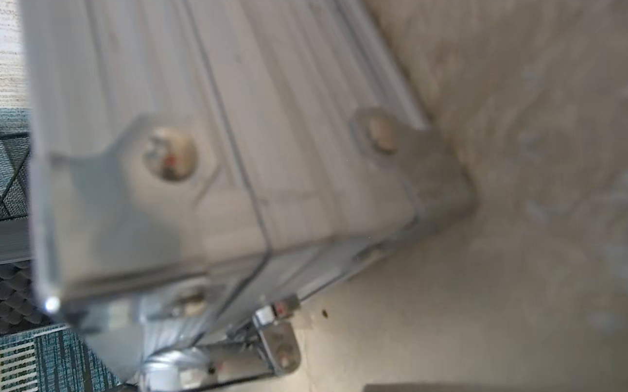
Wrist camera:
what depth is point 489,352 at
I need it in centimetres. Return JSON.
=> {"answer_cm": 6.4}
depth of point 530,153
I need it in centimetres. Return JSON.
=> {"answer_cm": 5.6}
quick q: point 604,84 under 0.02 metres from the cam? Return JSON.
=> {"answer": false}
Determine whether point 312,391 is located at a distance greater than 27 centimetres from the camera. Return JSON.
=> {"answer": false}
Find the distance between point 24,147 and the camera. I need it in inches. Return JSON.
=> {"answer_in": 16.9}
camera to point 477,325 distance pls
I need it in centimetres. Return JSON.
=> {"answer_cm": 6.6}
